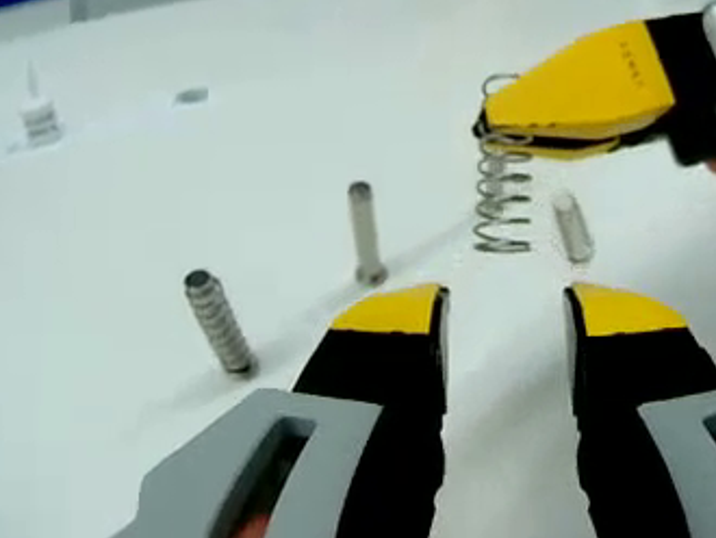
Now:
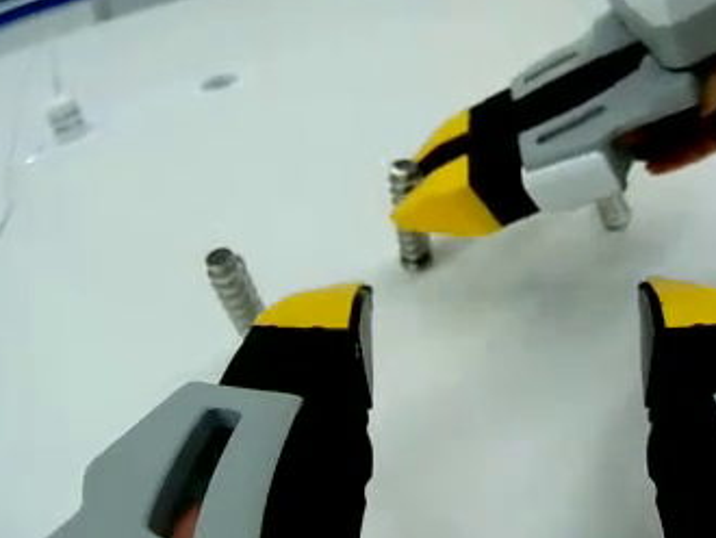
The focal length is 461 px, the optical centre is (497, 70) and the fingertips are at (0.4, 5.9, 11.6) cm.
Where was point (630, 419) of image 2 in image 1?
[567, 431]
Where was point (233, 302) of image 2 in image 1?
[210, 322]
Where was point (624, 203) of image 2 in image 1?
[587, 237]
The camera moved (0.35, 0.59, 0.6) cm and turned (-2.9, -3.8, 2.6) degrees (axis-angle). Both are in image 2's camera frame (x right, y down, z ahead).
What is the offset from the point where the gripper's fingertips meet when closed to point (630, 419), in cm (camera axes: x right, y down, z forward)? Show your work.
Match in image 1: (567, 431)
Lens distortion: too large to triangulate
Estimated depth ≈ 12.8 cm
Right of the camera ≈ 4.9 cm
Down from the camera ≈ 12.8 cm
From the fingertips = (right, down, depth) - fingertips = (4.9, 12.8, 12.8) - (0.4, 5.9, 11.6) = (4.5, 6.9, 1.2) cm
Is that point where the fingertips would close? no
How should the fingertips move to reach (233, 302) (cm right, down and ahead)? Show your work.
Match in image 1: (210, 322)
Lens distortion: too large to triangulate
Estimated depth ≈ 13.4 cm
Right of the camera ≈ -9.7 cm
Down from the camera ≈ 8.6 cm
From the fingertips = (right, down, depth) - fingertips = (-9.7, 8.6, 13.4) - (0.4, 5.9, 11.6) = (-10.1, 2.7, 1.8) cm
Is that point where the fingertips would close? no
